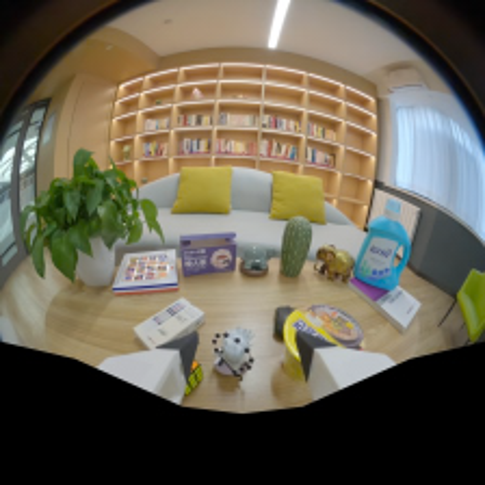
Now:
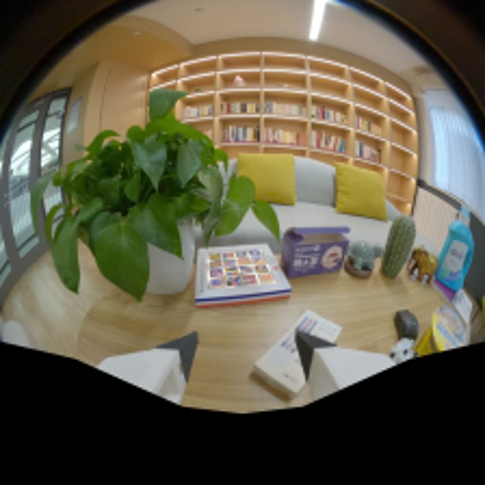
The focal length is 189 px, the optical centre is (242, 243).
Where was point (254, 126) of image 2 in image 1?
[207, 138]
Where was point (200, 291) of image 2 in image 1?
[116, 283]
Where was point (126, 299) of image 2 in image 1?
[75, 291]
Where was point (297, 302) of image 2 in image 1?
[184, 293]
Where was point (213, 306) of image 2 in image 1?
[124, 294]
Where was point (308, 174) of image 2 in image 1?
[245, 184]
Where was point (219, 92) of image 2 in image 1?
[176, 105]
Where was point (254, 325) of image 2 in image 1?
[146, 308]
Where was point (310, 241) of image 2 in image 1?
[196, 245]
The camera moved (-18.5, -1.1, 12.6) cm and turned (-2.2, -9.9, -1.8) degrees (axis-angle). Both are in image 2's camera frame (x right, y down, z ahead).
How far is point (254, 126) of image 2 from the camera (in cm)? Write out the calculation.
Match in image 1: (207, 138)
Lens distortion: too large to triangulate
Depth ≈ 210.9 cm
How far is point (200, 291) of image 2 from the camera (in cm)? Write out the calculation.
Match in image 1: (116, 283)
Lens distortion: too large to triangulate
Depth ≈ 35.5 cm
